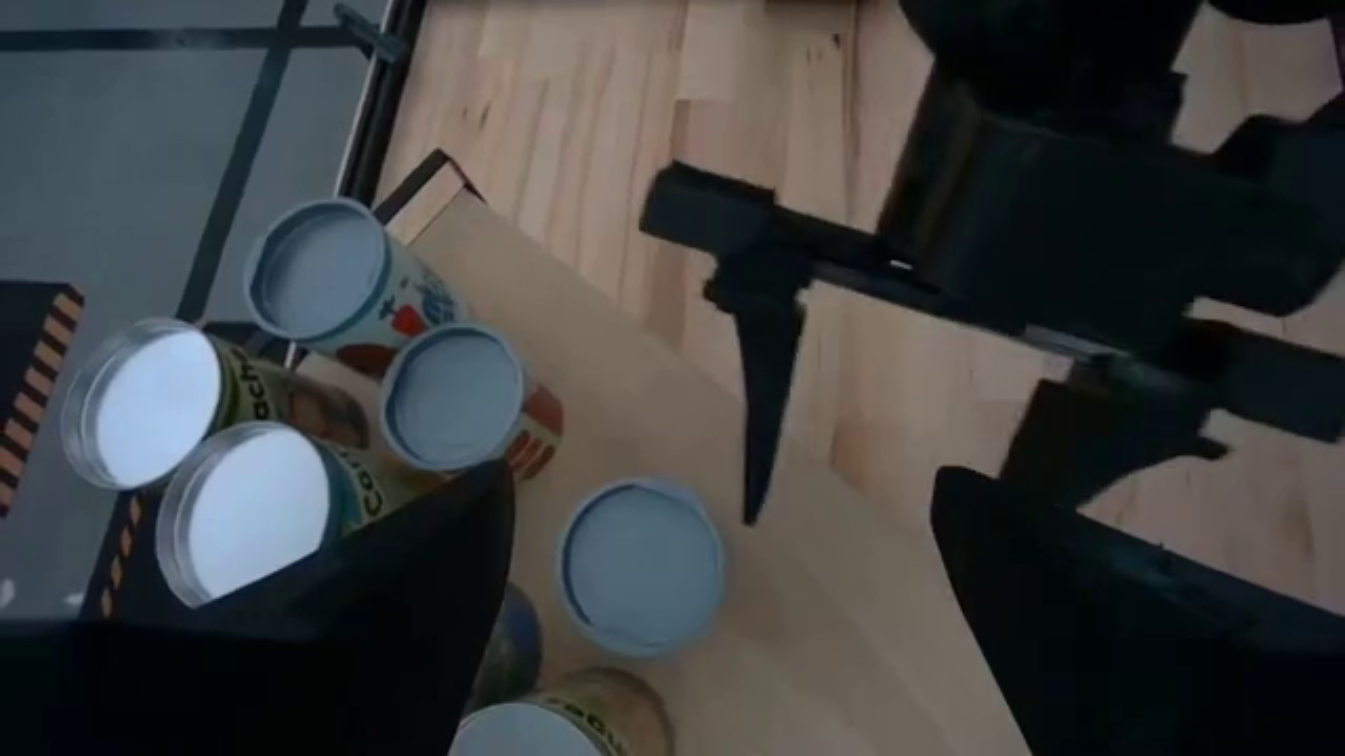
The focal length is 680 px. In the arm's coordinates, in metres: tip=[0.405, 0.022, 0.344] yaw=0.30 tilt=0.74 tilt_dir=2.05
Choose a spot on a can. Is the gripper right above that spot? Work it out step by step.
Can: pixel (343, 292)
Spot straight below the gripper: (776, 597)
Offset right in the picture ≈ -0.166 m
Offset up in the picture ≈ 0.113 m
Picture right, in the arm's axes = (cos(yaw), sin(yaw)) = (cos(0.30), sin(0.30)) = (0.955, 0.296)
Picture up, in the arm's axes = (-sin(yaw), cos(yaw)) = (-0.296, 0.955)
Move = offset right × picture right + offset up × picture up = -0.166 × (0.955, 0.296) + 0.113 × (-0.296, 0.955) = (-0.192, 0.059) m
New position = tip + move = (0.405, 0.022) + (-0.192, 0.059) = (0.213, 0.081) m
Distance to move = √((-0.192)² + 0.059²) = 0.201 m
Lined up (within 0.02 m)? 0.201 ≥ 0.02, so no
